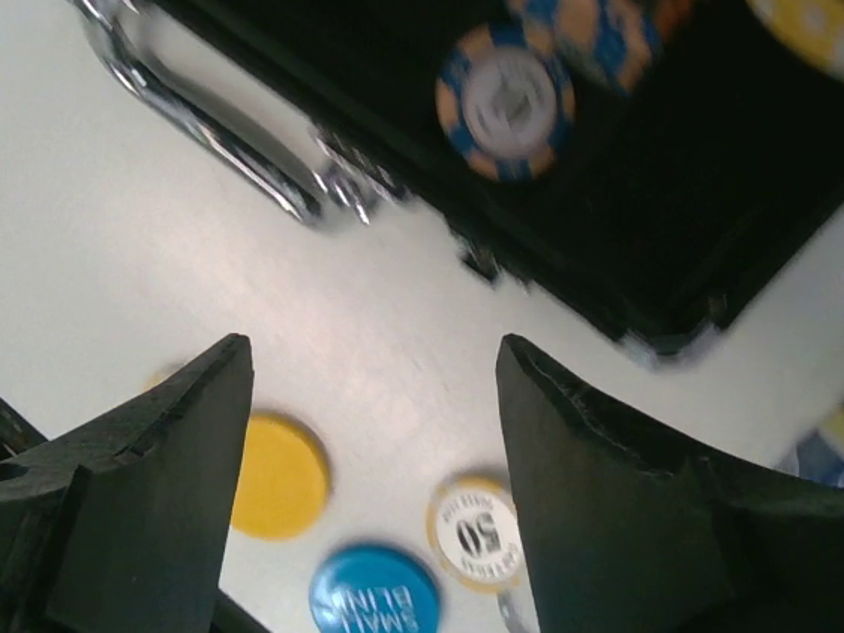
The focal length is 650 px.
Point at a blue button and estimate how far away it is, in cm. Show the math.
Pixel: (374, 594)
Endpoints: (311, 589), (435, 589)
Span in the image = 435 − 311 = 124 px
True span ≈ 4.8 cm
Distance from the camera = focal length × true span / span in the image = 650 × 4.8 / 124 = 25.2 cm
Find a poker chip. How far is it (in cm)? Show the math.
Pixel: (505, 92)
Endpoints: (505, 24), (505, 180)
Span in the image = 180 − 24 = 156 px
True span ≈ 4.1 cm
Distance from the camera = focal length × true span / span in the image = 650 × 4.1 / 156 = 17.1 cm
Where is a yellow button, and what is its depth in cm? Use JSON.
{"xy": [281, 491], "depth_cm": 24.0}
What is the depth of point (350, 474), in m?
0.238
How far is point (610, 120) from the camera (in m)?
0.171
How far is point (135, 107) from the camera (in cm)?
22.5
